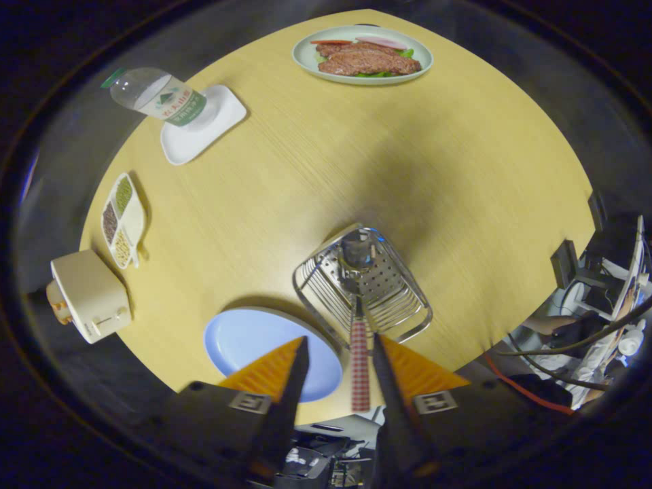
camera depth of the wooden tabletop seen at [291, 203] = 253 millimetres.
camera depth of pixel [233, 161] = 251 millimetres.
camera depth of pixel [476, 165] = 217 millimetres.
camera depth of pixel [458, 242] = 236 millimetres.
